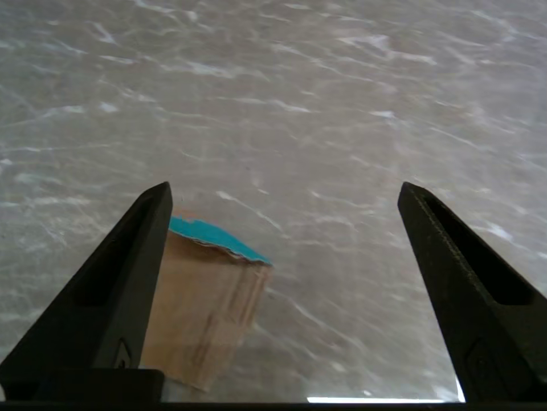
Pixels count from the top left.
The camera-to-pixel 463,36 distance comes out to 11.4 inches.
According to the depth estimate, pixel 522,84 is 11.0 inches from the camera.
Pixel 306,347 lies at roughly 7.4 inches from the camera.
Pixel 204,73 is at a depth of 9.9 inches.
